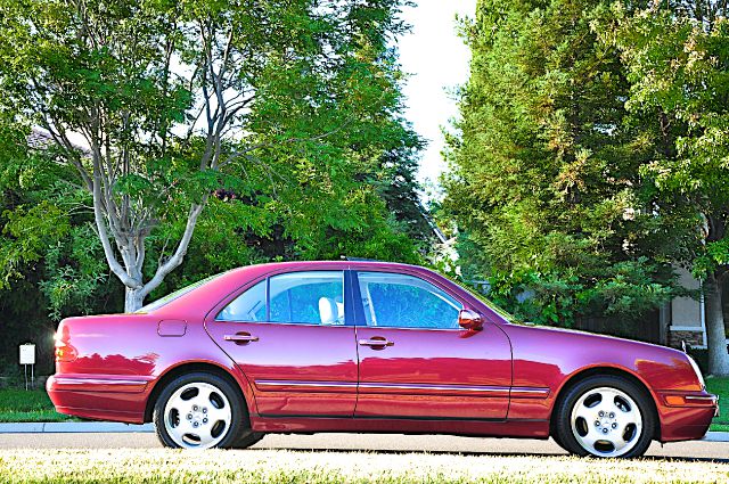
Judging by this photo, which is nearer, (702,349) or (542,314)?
(542,314)

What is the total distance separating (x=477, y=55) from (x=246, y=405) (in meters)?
21.5

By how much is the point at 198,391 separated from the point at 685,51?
53.6 feet

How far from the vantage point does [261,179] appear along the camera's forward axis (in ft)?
58.5

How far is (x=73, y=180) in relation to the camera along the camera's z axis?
19469 mm

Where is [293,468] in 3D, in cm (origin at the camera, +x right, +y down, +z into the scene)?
(-45, 142, 655)

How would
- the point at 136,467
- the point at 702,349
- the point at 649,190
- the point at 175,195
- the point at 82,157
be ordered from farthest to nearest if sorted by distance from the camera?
the point at 702,349
the point at 649,190
the point at 82,157
the point at 175,195
the point at 136,467

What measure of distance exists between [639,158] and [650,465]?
1729 cm

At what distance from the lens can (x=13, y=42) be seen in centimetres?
1595

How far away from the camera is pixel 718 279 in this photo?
85.5ft

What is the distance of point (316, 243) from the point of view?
21406 mm

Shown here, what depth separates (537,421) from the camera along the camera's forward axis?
27.2 ft

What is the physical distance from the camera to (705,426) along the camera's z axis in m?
8.48

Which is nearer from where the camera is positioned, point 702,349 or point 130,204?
point 130,204

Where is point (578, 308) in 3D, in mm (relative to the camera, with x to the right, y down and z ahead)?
(4479, 1385, 21938)

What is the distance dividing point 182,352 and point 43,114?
31.4ft

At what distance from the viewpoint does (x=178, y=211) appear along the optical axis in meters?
16.6

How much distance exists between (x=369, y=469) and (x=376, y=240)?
14.7 metres

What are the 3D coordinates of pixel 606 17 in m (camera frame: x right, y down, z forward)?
(5.41, -5.02, 23.39)

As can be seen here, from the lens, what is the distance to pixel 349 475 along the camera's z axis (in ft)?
20.8

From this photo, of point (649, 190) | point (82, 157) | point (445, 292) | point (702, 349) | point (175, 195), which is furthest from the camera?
point (702, 349)

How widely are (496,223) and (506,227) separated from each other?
802mm

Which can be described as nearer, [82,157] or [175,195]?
[175,195]
